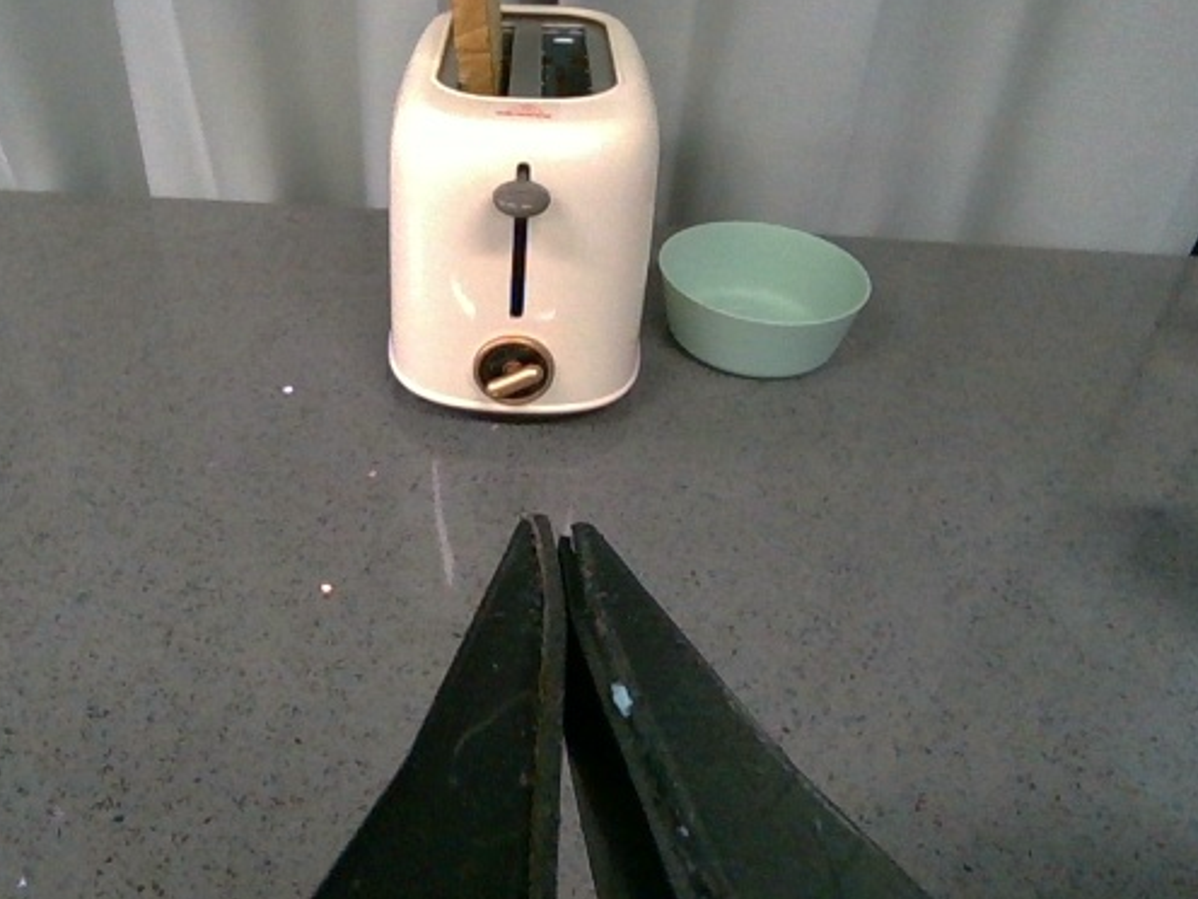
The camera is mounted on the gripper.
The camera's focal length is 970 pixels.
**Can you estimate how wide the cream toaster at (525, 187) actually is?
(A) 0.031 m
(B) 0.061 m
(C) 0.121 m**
(C)

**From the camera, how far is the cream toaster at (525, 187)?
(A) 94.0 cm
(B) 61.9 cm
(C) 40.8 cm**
(C)

